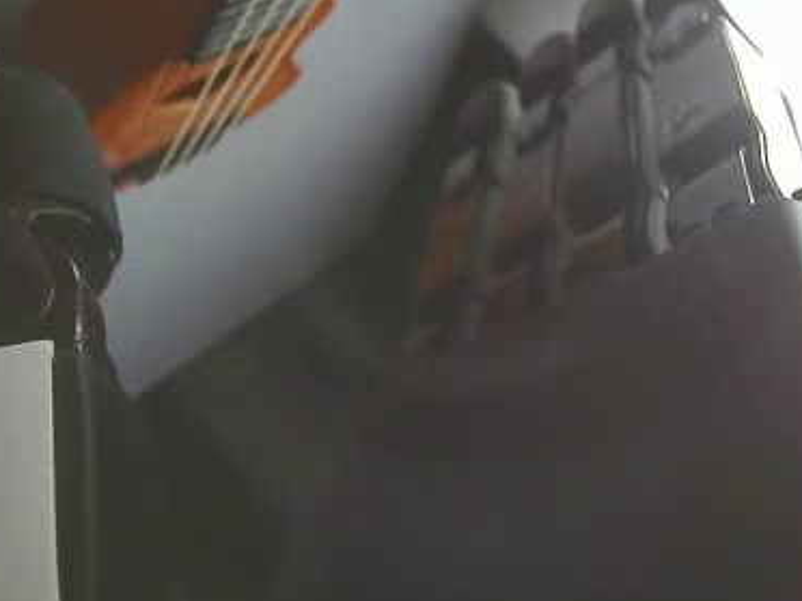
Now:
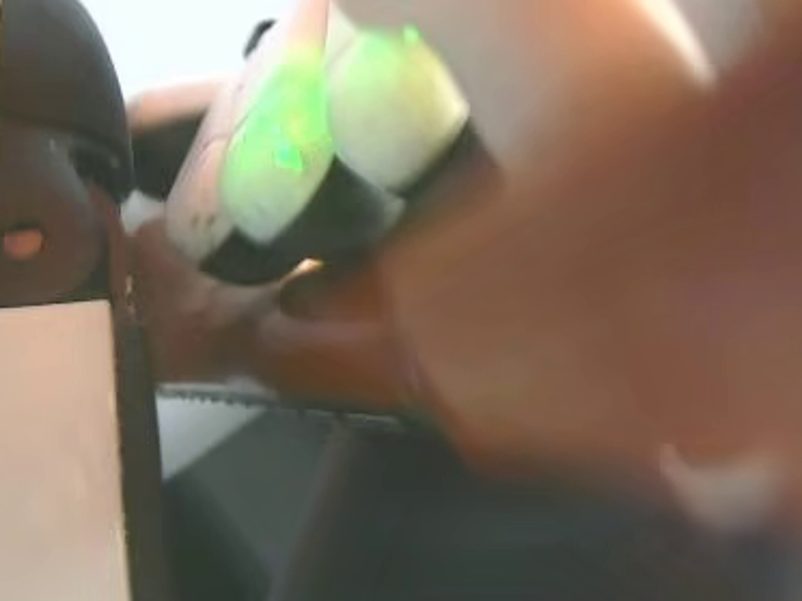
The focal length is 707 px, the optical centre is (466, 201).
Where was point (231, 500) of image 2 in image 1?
[220, 402]
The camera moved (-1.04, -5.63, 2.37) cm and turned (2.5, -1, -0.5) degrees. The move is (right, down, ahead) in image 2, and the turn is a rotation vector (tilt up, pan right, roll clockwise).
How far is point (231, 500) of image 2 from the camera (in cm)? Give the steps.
In image 1: (220, 402)
Lens distortion: small
Without the rotation = (220, 402) rotated by (-2.5, 1, 0.5) degrees = (229, 432)
Disparity in y = 432 - 500 = -68 px
Pixels from centre = 432 - 201 = 231 px
Depth = (focal length × move down - pixels from centre × move ahead) / disparity = (707 × (-5.63) - 231 × 2.37) / (-68) = (-3980.41 - 547.47) / (-68) = -4527.88 / (-68) = 66.6 cm
